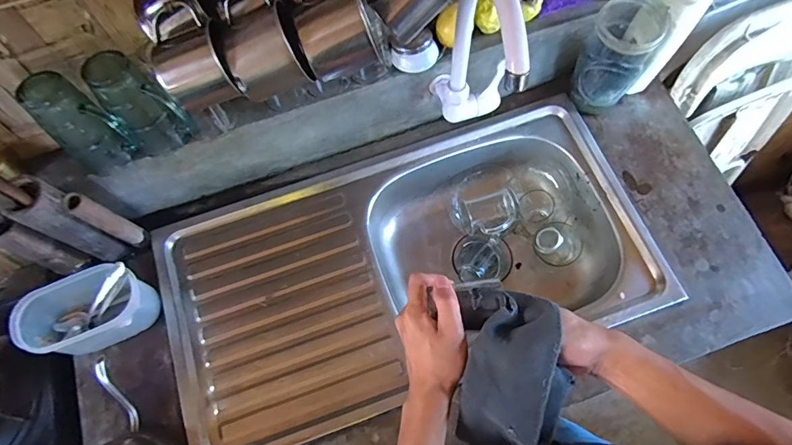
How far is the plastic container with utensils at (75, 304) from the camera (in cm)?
63.3
